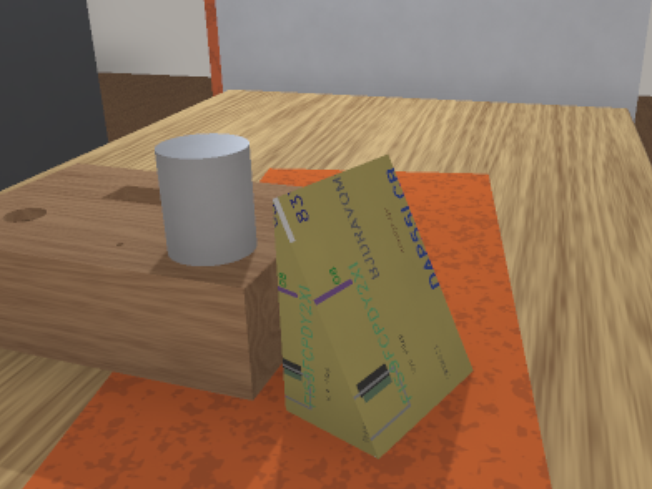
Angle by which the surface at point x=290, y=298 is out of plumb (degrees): 0°
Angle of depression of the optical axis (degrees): 24°
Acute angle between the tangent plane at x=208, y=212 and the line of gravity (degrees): 0°
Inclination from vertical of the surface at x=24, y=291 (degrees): 0°
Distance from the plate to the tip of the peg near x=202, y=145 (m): 0.056 m
